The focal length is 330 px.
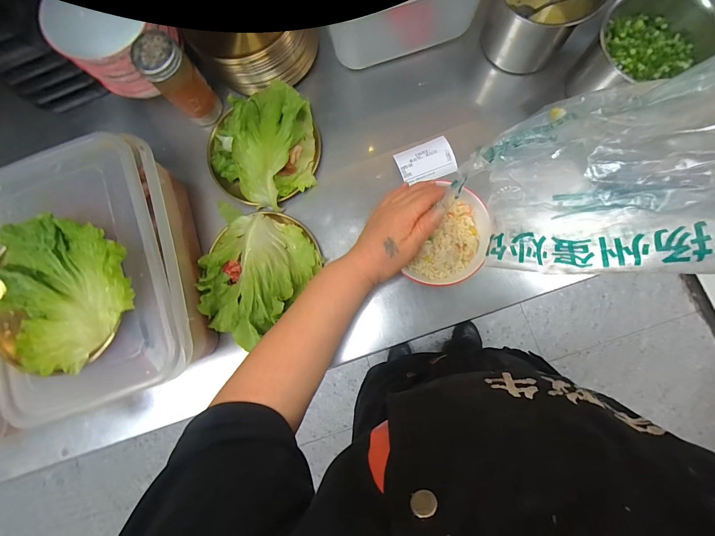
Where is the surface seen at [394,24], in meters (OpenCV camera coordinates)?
(0.053, -0.349, 0.465)

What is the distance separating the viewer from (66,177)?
37.8 centimetres

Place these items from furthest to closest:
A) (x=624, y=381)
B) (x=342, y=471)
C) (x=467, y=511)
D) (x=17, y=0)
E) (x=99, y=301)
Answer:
(x=624, y=381) → (x=17, y=0) → (x=99, y=301) → (x=342, y=471) → (x=467, y=511)

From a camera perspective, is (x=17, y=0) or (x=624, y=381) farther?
(x=624, y=381)

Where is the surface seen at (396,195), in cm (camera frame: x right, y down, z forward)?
(4.7, -8.7, 39.1)

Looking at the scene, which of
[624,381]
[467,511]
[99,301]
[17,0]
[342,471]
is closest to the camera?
[467,511]

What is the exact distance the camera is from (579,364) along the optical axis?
1186 mm

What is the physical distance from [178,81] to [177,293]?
268mm

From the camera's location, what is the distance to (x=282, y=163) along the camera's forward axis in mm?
438

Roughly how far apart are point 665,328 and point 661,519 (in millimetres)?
1455

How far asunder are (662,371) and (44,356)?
166.4 cm

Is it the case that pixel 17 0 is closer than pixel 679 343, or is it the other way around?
pixel 17 0

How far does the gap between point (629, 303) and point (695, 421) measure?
0.44 metres

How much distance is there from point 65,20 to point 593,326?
5.104ft

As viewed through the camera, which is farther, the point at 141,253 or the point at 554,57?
the point at 554,57

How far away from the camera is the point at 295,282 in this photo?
441 millimetres

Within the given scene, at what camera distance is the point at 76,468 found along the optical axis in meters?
1.14

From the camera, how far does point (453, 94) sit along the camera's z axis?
55.5 centimetres

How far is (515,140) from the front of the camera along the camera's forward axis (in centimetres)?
29.1

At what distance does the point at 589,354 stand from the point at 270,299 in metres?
1.25

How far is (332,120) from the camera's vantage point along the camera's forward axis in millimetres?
565

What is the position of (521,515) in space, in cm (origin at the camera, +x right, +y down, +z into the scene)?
(7.5, 11.4, 15.0)

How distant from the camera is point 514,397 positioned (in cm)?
22.8
